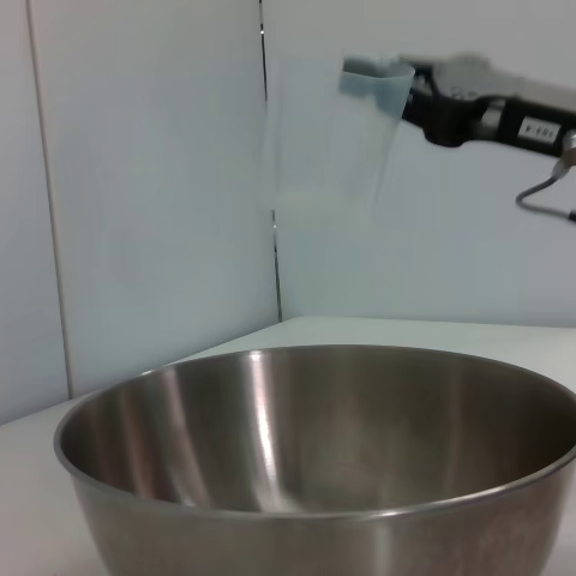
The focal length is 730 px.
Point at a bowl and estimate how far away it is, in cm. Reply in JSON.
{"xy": [330, 480], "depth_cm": 38.4}
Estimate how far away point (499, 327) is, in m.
0.83
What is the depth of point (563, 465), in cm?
23.7
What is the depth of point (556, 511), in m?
0.24
